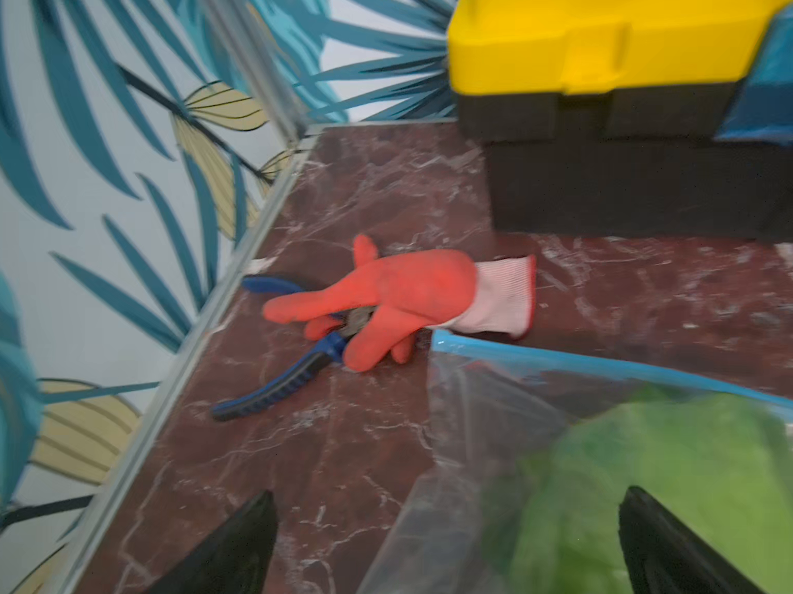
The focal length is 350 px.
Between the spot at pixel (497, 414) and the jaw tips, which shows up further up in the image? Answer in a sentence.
In the image, the spot at pixel (497, 414) appears further up.
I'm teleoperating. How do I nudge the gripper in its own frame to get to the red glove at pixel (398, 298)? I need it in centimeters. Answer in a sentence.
Move the gripper 4 cm left, 2 cm down and 17 cm forward.
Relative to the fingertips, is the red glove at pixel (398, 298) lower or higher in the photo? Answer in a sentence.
In the photo, the red glove at pixel (398, 298) appears higher than the fingertips.
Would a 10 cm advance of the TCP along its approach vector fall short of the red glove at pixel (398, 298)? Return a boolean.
true
